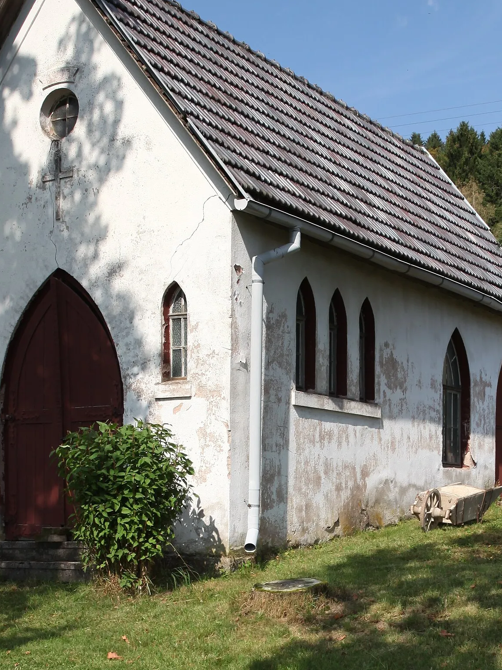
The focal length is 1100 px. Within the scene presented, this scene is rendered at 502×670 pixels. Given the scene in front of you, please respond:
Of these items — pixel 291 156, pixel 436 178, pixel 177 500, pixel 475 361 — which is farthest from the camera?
pixel 436 178

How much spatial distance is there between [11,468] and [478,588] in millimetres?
6317

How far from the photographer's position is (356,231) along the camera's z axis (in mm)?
14214

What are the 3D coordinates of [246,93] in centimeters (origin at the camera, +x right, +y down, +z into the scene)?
(-6, -346, 1558)

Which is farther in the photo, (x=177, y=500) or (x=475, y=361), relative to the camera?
(x=475, y=361)

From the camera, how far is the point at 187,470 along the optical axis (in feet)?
39.9

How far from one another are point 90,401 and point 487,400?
9076 millimetres

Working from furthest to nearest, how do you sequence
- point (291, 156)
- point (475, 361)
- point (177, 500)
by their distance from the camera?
point (475, 361) > point (291, 156) > point (177, 500)

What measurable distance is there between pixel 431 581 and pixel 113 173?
6.12 m

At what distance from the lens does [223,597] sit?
1119cm

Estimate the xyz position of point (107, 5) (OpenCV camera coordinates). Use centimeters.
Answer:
(-177, -406, 1340)

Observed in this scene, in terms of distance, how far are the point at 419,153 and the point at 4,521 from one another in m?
13.8

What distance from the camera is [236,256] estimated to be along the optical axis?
12520mm

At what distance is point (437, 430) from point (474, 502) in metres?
1.95

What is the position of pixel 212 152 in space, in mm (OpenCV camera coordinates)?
(-436, -2050, 12252)

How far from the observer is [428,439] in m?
17.6

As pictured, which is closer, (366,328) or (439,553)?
(439,553)

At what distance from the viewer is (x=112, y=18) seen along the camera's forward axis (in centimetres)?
1307

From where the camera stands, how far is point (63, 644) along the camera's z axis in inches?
398

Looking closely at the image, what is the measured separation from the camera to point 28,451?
14.1m

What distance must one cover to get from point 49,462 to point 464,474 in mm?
8165

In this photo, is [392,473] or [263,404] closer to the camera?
[263,404]

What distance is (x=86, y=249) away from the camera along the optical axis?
1367 centimetres
